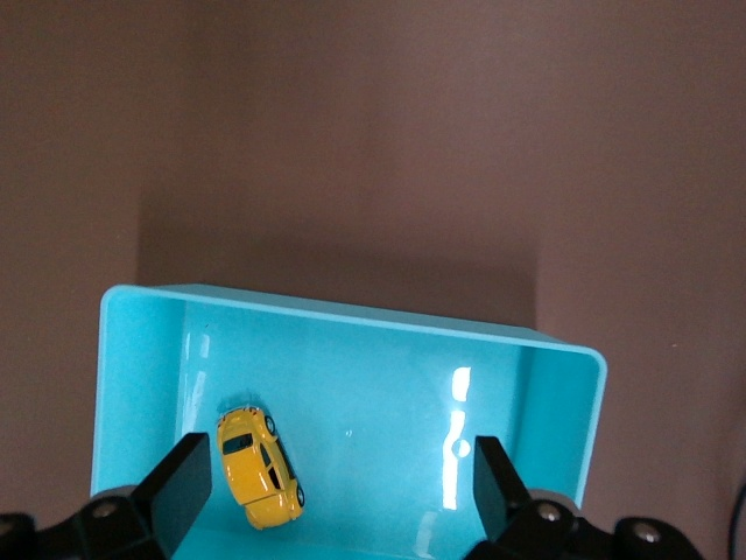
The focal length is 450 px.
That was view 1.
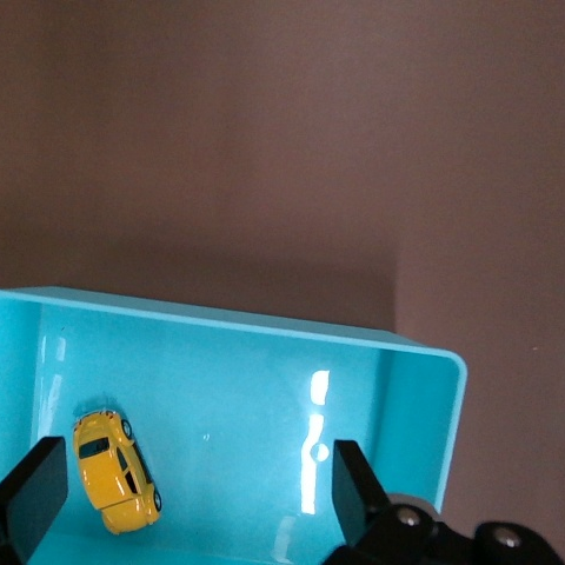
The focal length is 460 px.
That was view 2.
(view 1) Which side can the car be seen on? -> left
